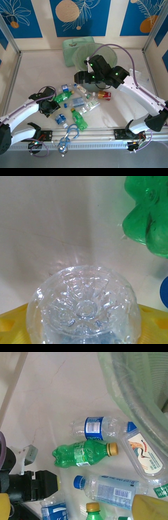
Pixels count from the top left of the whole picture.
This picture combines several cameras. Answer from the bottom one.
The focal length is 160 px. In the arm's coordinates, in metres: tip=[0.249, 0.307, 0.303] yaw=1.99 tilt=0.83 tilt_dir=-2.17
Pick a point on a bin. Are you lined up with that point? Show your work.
Bin: pixel (132, 391)
Spot straight below the gripper: (131, 487)
Error right in the image ≈ 0.039 m
Error up in the image ≈ 0.066 m
Image right, in the arm's axes = (cos(yaw), sin(yaw)) = (cos(1.99), sin(1.99)) = (-0.407, 0.913)
Image up, in the arm's axes = (-sin(yaw), cos(yaw)) = (-0.913, -0.407)
Move = error right × image right + error up × image up = 0.039 × (-0.407, 0.913) + 0.066 × (-0.913, -0.407) = (-0.076, 0.009) m
Target = tip + move = (0.249, 0.307) + (-0.076, 0.009) = (0.173, 0.316) m
Length of the move = √((-0.076)² + 0.009²) = 0.077 m
Lined up (within 0.02 m)? 0.077 ≥ 0.02, so no
